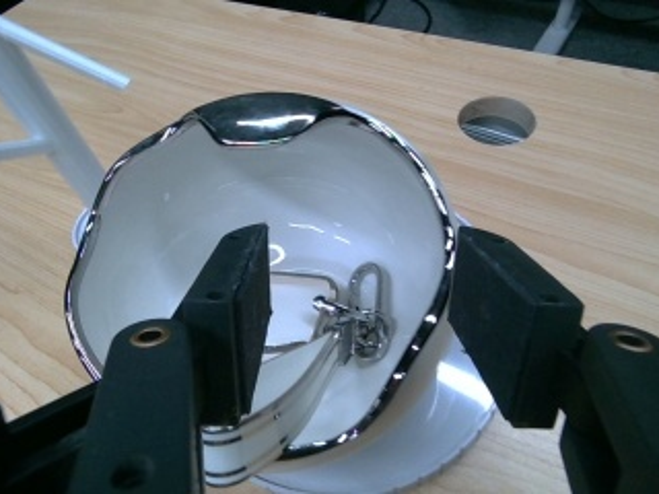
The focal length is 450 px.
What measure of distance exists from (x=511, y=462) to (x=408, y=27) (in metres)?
1.579

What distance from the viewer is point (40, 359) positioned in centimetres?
23.7

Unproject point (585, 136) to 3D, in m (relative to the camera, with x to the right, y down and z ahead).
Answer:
(0.161, -0.069, 0.281)

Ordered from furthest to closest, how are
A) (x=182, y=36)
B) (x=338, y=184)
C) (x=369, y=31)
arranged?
(x=182, y=36), (x=369, y=31), (x=338, y=184)

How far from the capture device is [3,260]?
0.282m

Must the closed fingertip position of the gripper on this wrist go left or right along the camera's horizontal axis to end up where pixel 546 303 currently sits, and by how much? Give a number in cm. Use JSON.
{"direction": "right", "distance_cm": 2.7}

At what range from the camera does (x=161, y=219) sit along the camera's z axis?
7.47 inches

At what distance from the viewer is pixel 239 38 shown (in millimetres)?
401

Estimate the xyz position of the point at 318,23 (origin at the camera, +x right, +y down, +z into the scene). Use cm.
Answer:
(-1.0, -19.9, 39.8)

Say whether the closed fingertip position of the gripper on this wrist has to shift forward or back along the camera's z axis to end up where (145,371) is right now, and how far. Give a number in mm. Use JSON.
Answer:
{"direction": "back", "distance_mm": 52}

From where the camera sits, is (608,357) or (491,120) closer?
(608,357)

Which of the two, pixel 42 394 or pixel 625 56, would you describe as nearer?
pixel 42 394

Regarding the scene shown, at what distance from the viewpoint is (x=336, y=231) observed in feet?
0.654

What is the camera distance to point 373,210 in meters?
0.183

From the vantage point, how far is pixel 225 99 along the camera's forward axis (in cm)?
14.9

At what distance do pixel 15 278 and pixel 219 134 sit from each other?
0.212m

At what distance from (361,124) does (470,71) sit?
0.225m

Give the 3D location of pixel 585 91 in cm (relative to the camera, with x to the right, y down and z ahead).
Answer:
(17.5, -10.6, 30.5)

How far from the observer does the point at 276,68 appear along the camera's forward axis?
1.200 feet

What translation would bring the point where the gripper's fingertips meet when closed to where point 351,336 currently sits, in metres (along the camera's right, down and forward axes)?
(0.001, 0.029, 0.063)

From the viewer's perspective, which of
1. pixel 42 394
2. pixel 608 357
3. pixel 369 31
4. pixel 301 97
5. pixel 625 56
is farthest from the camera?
pixel 625 56

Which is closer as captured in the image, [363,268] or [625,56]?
[363,268]

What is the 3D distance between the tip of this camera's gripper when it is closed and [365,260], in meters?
0.081

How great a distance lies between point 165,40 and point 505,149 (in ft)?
1.066

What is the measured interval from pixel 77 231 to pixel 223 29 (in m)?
0.248

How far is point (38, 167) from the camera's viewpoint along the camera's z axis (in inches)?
13.05

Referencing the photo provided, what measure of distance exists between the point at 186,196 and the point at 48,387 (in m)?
0.129
